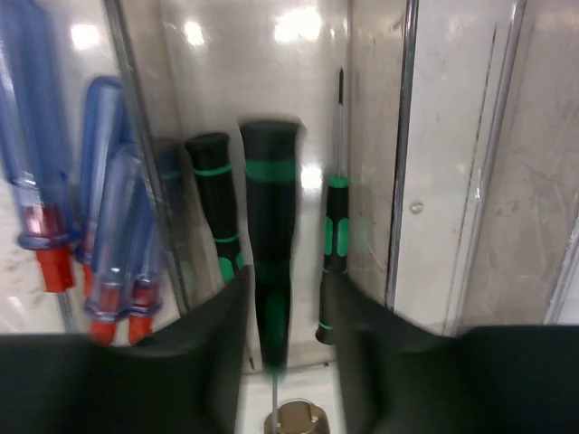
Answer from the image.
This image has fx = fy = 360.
What depth does the camera see the blue-handled screwdrivers seen at (109, 209) at? Roughly is fine.
6 inches.
How far off is the spot at pixel (198, 63) from the blue-handled screwdrivers seen at (109, 209)? Roughly is fine.
About 3 inches apart.
The spot at pixel (81, 343) or the spot at pixel (155, 45), which one's closer?
The spot at pixel (81, 343) is closer.
how far away is the spot at pixel (111, 188) from the camera in this shot
Roughly is fine.
I'd say 5 inches.
Pick the nearer of the spot at pixel (41, 382) and the spot at pixel (70, 23).
The spot at pixel (41, 382), I think.
How far off is the spot at pixel (166, 142) from whoever took this picture? Roughly is fine.
Depth: 6 inches.
What is the depth value of the spot at pixel (198, 63)? Roughly is fine.
The spot at pixel (198, 63) sits about 6 inches away.
What is the distance between the spot at pixel (111, 188) and the spot at pixel (81, 343), measured point to point? Roughly is fine.
Best guess: 5 inches.
